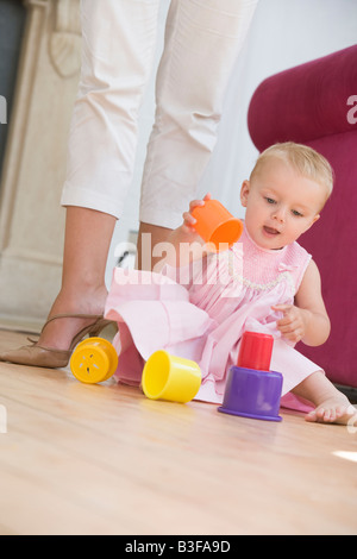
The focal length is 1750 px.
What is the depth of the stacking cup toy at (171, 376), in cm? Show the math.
Edge pixels: (141, 376), (201, 376)
Physical size ≈ 8.2 cm
Size in pixels = 201 - 141 = 60 px
Depth = focal length * physical size / size in pixels = 1750 * 8.2 / 60 = 239.2 cm
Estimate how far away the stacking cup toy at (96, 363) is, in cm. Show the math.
Edge pixels: (69, 360), (118, 360)
Physical size ≈ 6.8 cm
Size in pixels = 118 - 69 = 49 px
Depth = focal length * physical size / size in pixels = 1750 * 6.8 / 49 = 242.9 cm
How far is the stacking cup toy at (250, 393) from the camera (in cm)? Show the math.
Edge pixels: (218, 409), (281, 417)
Physical size ≈ 8.6 cm
Size in pixels = sqrt((281 - 218)^2 + (417 - 409)^2) = 64 px
Depth = focal length * physical size / size in pixels = 1750 * 8.6 / 64 = 235.2 cm
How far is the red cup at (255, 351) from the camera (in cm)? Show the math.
Edge pixels: (259, 333), (252, 370)
Physical size ≈ 5.1 cm
Size in pixels = sqrt((259 - 252)^2 + (370 - 333)^2) = 38 px
Depth = focal length * physical size / size in pixels = 1750 * 5.1 / 38 = 234.9 cm
